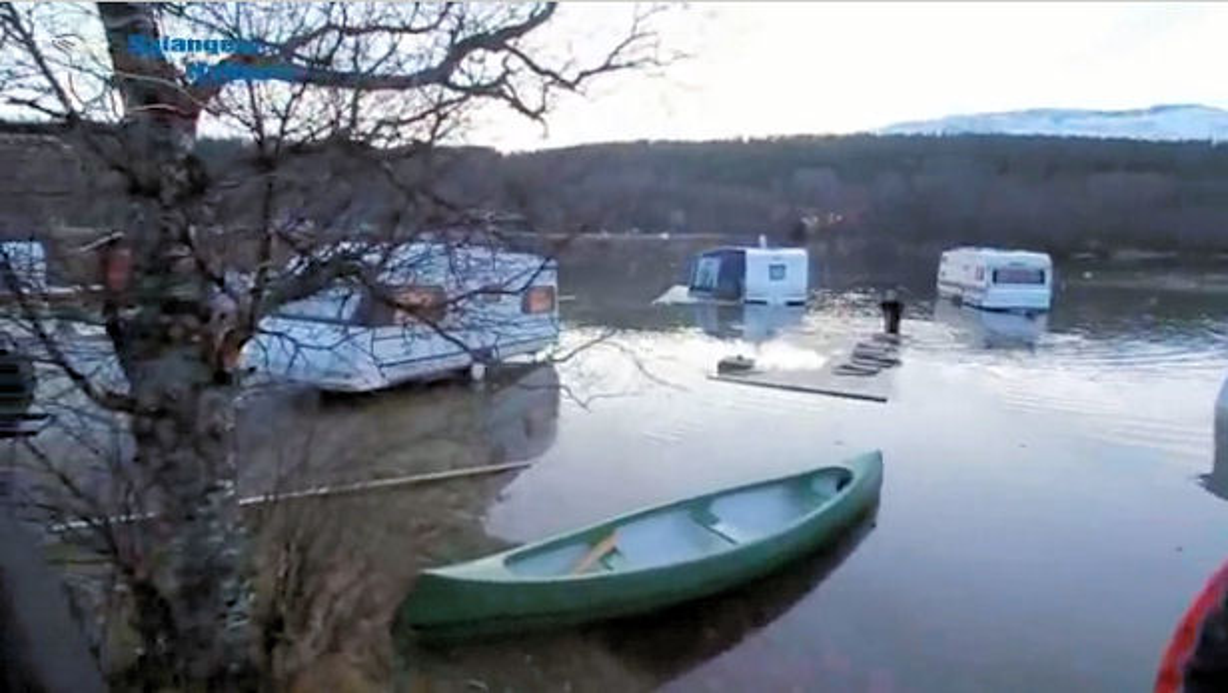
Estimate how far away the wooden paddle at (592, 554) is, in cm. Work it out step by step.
Edge pixels: (573, 575), (617, 533)
True span: about 30.8 cm
Span in the image = sqrt((617 - 573)^2 + (575 - 533)^2) = 61 px
Focal length: about 1000 px
Depth = focal length * true span / span in the image = 1000 * 30.8 / 61 = 504.9 cm
